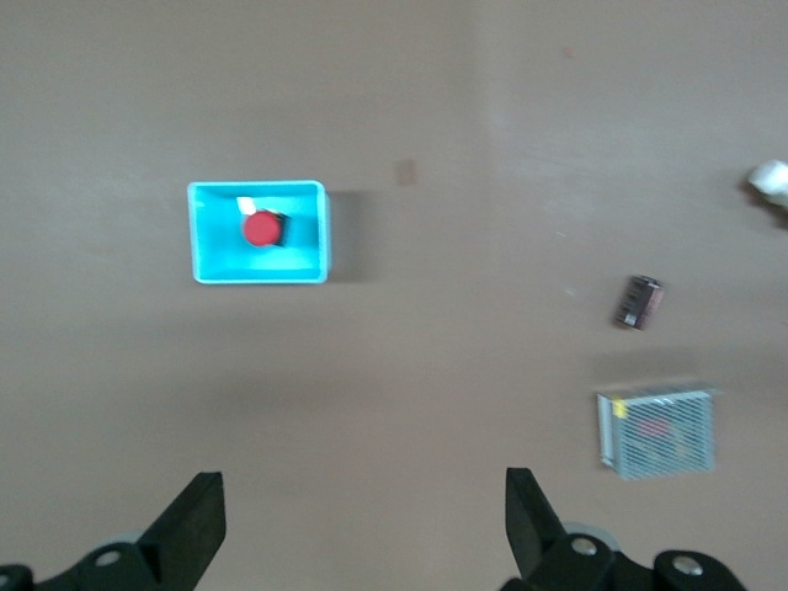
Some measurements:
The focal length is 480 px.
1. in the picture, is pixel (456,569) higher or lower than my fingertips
lower
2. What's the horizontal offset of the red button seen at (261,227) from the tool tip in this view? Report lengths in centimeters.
left 13.4
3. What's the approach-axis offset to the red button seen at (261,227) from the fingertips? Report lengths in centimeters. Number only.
34.8
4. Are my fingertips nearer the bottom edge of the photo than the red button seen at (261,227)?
yes
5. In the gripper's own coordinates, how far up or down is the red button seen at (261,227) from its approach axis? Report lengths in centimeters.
up 11.0
